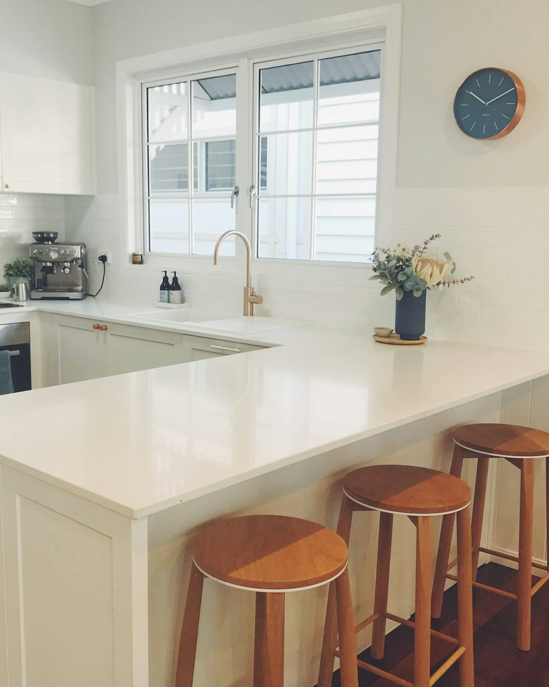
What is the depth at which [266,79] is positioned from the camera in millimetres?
3797

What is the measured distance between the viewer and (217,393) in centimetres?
196

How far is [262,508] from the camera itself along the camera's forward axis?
1.91m

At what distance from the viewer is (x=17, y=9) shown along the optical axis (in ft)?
13.7

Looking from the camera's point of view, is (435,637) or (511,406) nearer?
(435,637)

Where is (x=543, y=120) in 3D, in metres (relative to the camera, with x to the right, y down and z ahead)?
(1.06, -0.88, 2.77)

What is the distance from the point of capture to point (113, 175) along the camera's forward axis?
4496 mm

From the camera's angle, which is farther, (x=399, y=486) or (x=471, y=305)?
(x=471, y=305)

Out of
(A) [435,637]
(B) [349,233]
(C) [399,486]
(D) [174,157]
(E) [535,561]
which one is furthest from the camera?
(D) [174,157]

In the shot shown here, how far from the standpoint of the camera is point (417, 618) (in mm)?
1903

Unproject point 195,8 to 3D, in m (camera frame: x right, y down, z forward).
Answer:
(-0.44, -1.88, 3.92)

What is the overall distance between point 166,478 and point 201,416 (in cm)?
44

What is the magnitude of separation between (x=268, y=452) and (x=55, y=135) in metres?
3.52

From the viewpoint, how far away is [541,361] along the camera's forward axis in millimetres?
2680

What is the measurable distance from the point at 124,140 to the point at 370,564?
313 centimetres

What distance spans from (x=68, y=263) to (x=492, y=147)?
275cm

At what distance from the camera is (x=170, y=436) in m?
1.54

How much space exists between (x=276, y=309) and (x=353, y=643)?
2238 mm

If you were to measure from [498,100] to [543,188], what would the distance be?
406mm

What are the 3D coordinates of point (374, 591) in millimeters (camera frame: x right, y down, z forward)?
(340, 841, 2375)

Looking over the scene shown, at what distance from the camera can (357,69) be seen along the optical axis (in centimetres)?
346

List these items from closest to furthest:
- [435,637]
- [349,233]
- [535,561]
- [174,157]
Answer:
[435,637] → [535,561] → [349,233] → [174,157]

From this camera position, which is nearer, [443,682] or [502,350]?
[443,682]
